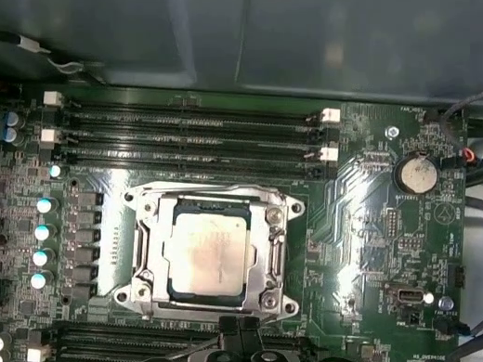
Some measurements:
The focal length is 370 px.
Find the true width of the coin battery.
1.0 inches
I'd like to know the distance between the cpu cover seen at [208, 200] and the coin battery seen at [415, 172].
A) 0.4 inches B) 2.1 inches C) 4.6 inches D) 1.0 inches
C
